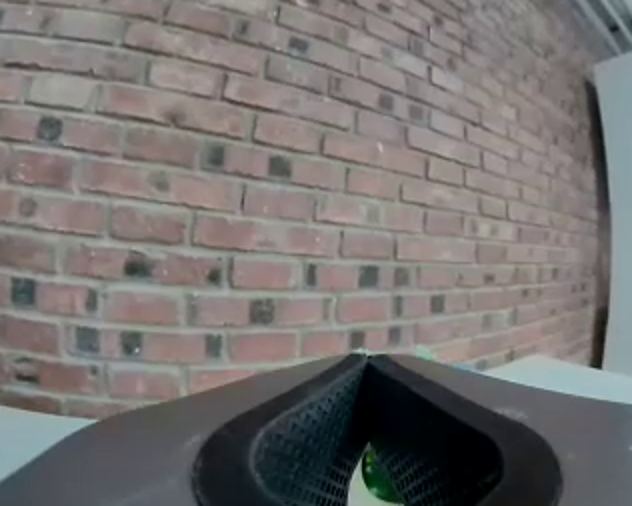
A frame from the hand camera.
From the camera, how far is pixel (599,69)?
[A] 83.9cm
[B] 204.1cm
[C] 318.4cm
[D] 130.8cm
[A] 83.9cm
camera to pixel (171,55) distance pls
[A] 40.1cm
[B] 63.6cm
[A] 40.1cm
Judge whether pixel (257,69) lies more than 99cm away from the camera.
[A] No
[B] Yes
[A] No
